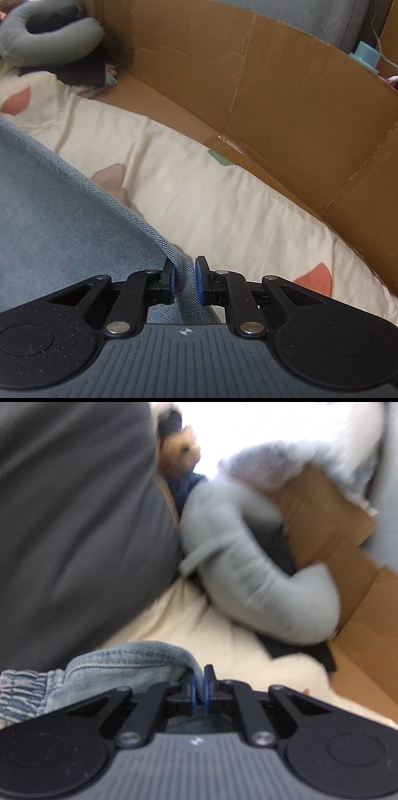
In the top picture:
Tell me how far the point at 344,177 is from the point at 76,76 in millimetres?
516

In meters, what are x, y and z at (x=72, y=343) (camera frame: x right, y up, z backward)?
(-0.032, -0.037, -0.043)

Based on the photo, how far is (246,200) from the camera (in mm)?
292

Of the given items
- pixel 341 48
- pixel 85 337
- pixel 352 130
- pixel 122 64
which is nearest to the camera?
pixel 85 337

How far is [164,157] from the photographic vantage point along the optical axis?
0.312 m

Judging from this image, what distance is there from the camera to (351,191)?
244mm

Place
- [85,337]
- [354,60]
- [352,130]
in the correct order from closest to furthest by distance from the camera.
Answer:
[85,337] → [354,60] → [352,130]

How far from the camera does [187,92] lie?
395mm

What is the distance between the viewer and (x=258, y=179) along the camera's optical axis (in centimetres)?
31.8

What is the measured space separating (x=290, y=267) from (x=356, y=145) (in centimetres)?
16.3

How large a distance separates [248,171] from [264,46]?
0.182 metres

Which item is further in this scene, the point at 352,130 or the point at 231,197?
the point at 231,197

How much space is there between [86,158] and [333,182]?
339 mm

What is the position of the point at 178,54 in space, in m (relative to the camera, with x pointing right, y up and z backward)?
(-0.033, 0.263, -0.354)

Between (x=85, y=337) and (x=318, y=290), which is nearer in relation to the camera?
(x=85, y=337)

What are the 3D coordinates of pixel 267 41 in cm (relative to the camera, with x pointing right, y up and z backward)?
(8.9, 20.1, -23.2)

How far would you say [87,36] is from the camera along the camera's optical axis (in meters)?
0.356

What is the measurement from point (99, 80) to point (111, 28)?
15.2cm

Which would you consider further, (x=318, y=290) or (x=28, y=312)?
(x=318, y=290)

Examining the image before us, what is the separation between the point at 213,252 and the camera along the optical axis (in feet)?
0.808

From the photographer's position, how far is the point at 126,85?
455mm

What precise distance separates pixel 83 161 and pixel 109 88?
0.802ft

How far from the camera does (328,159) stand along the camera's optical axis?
255mm
